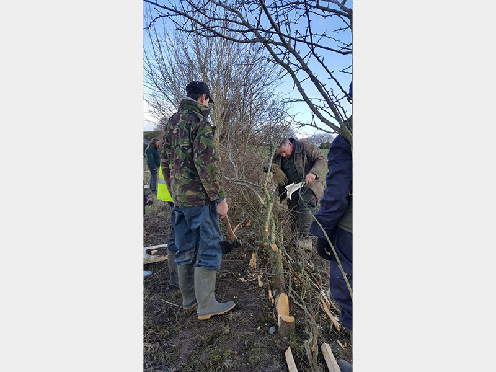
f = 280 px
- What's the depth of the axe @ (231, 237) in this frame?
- 2.38 meters
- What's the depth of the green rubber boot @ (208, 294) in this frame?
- 1.98 meters
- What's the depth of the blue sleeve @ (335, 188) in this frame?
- 1.54 meters
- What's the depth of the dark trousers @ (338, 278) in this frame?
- 1.61 meters
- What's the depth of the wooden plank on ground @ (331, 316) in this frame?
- 1.86 meters
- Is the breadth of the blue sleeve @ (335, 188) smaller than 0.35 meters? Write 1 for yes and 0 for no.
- 1
